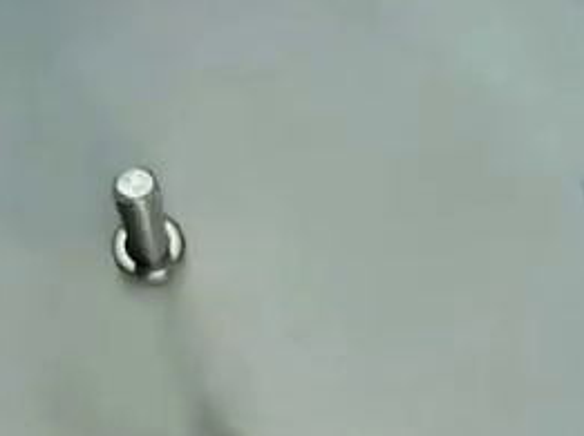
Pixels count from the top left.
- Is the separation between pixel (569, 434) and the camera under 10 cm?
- no
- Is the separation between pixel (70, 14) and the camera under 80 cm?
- yes
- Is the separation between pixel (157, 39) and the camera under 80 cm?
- yes
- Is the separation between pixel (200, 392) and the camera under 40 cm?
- yes
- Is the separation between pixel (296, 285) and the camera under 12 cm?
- no
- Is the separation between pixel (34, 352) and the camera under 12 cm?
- no
